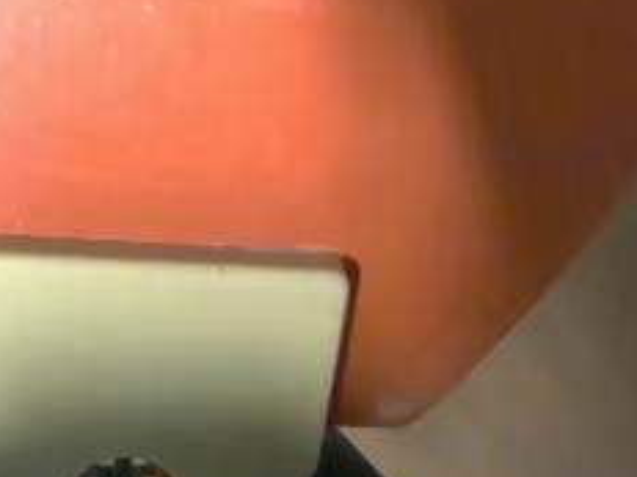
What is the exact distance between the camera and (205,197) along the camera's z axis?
7.4 cm

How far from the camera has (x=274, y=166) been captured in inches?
2.93

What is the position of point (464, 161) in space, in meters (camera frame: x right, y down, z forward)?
(0.012, -0.007, 0.078)

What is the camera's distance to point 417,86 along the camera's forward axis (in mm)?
75

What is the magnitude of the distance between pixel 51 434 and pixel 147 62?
0.033m

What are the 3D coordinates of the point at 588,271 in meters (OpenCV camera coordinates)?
(0.099, 0.011, 0.373)

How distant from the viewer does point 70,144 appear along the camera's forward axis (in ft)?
0.231

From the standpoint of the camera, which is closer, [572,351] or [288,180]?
[288,180]

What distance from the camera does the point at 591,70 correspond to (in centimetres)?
7.9

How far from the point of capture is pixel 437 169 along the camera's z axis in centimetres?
7.8

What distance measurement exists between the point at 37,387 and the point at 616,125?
0.053 metres

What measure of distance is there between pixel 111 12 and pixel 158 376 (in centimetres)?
3.1

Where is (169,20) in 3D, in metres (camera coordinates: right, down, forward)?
(-0.012, -0.017, 0.068)

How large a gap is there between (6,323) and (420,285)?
0.115 feet

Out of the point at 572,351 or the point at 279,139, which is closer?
the point at 279,139

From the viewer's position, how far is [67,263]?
0.071 metres

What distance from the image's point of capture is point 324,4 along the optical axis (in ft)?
0.232

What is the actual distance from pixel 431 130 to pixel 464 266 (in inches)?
0.49

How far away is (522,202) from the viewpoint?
8.1 centimetres

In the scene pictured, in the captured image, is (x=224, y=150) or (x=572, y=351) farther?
(x=572, y=351)
